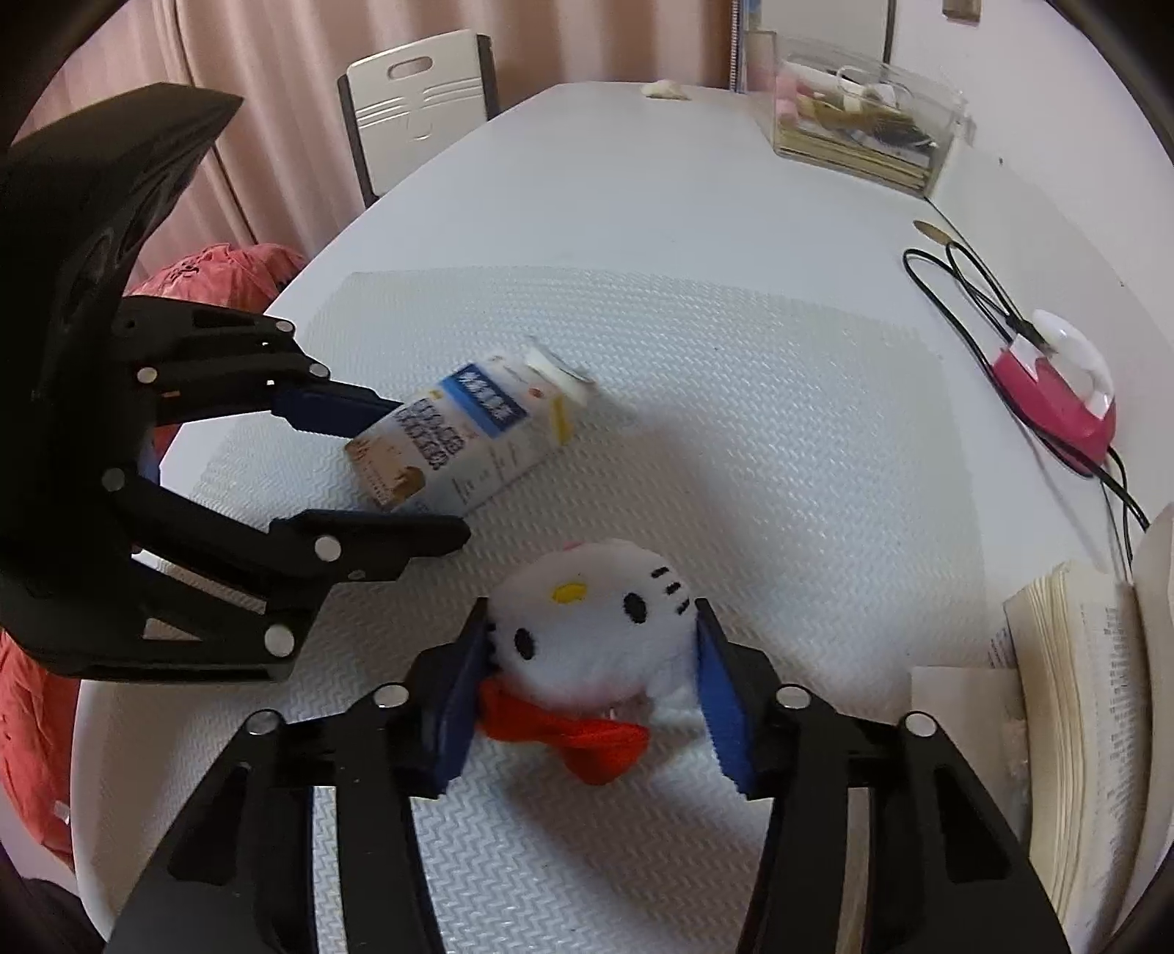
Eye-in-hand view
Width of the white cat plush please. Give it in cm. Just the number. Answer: 5.1
